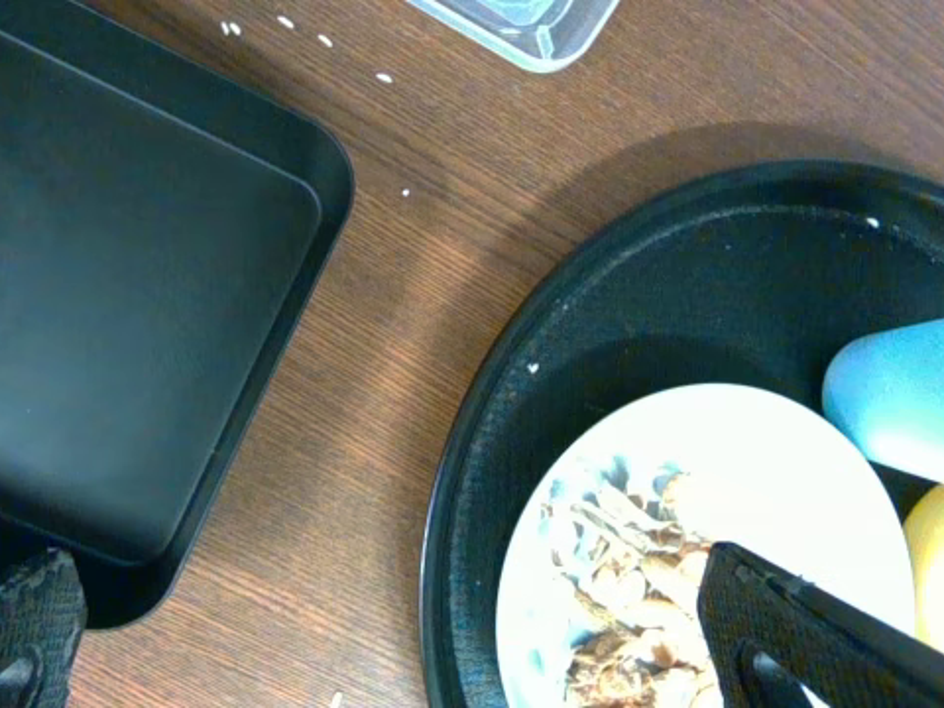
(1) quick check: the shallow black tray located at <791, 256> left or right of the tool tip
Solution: right
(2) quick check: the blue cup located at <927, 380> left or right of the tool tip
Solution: right
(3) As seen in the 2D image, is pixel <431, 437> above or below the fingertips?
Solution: In the 2D image, pixel <431, 437> is above the fingertips.
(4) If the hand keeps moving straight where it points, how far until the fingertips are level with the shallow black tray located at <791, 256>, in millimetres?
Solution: 213 millimetres from the fingertips.
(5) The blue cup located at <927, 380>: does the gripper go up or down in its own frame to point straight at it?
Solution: In the end effector's frame, the vertical direction toward the blue cup located at <927, 380> is down.
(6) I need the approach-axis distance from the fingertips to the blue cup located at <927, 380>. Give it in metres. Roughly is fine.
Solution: The blue cup located at <927, 380> is 0.14 metres ahead.
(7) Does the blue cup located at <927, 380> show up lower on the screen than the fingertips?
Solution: No.
